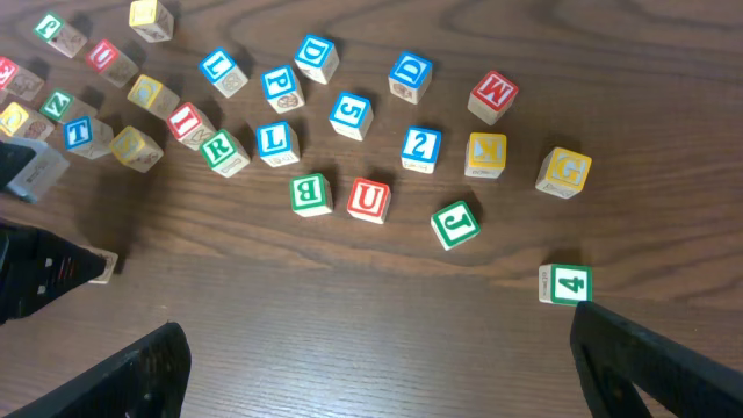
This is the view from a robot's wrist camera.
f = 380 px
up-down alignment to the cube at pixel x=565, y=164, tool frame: 0.024 m down
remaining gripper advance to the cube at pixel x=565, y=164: 0.223 m
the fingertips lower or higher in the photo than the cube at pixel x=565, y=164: Lower
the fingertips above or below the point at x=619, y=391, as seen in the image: Above
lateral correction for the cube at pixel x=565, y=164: Right
